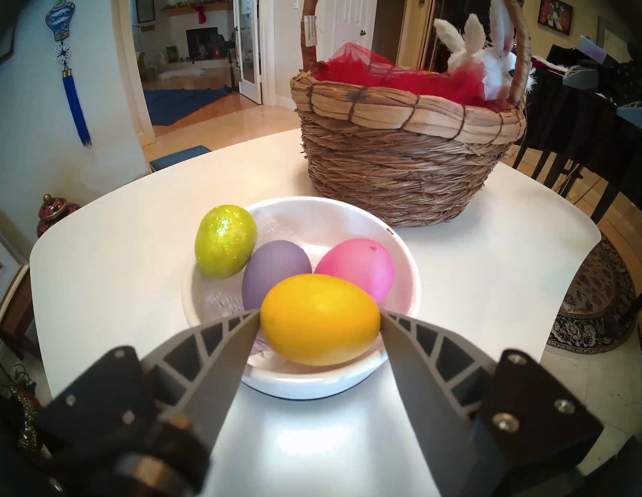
which nearer the table at (127, 292) or the point at (255, 379): the point at (255, 379)
sensor-to-basket at (403, 178) distance: 0.215 metres
farther one between the point at (542, 92) and the white bowl at (311, 388): the point at (542, 92)
the point at (424, 214) compared to the point at (311, 279), nearer: the point at (311, 279)
depth reading for the point at (381, 138): 0.190 metres
the point at (396, 237) distance to camera: 0.173 metres
measured depth of the point at (141, 285): 0.196 metres
